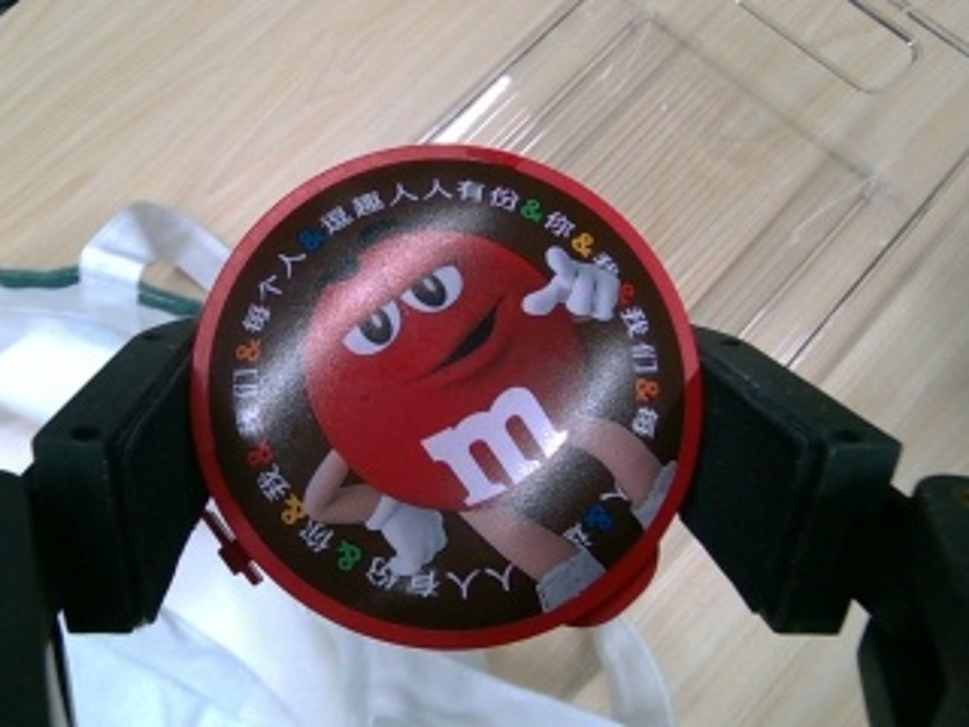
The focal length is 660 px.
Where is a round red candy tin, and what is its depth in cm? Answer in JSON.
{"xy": [446, 401], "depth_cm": 8.3}
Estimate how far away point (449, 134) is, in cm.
34.6
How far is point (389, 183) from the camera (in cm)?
8.6
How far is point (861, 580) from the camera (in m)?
0.073
